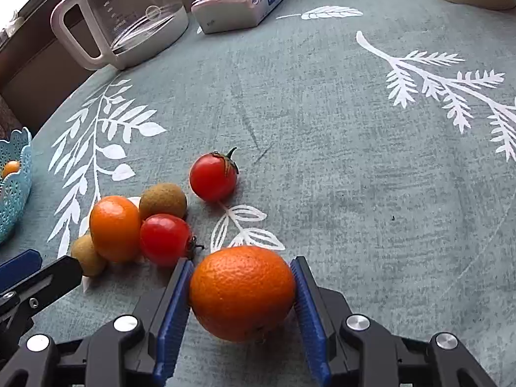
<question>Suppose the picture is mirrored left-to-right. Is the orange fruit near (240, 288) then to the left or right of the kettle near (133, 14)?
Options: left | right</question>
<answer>left</answer>
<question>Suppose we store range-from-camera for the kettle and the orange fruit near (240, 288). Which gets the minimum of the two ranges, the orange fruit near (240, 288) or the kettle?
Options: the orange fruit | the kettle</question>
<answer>the orange fruit</answer>
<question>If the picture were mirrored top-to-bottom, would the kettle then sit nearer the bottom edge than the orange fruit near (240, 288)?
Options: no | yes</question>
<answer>yes</answer>
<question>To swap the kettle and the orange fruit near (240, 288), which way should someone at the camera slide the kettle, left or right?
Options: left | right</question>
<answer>right</answer>
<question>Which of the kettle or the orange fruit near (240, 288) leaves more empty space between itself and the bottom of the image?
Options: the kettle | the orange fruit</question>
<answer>the kettle</answer>
